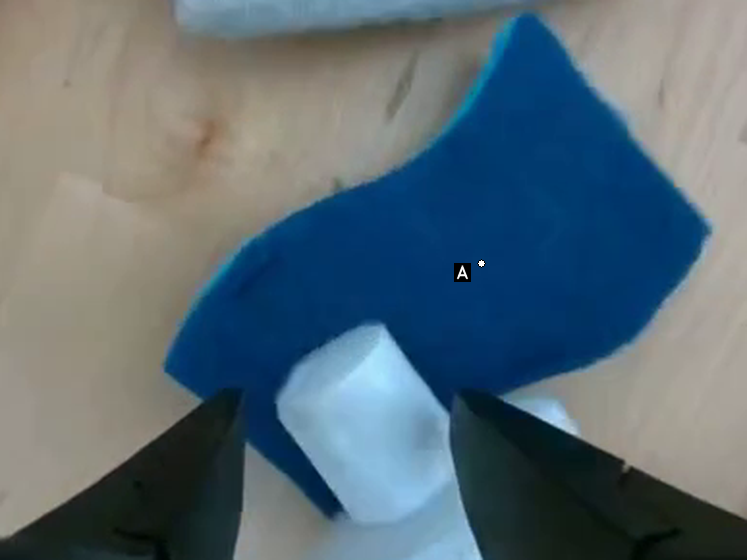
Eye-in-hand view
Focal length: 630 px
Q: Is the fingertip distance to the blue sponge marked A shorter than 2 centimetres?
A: No
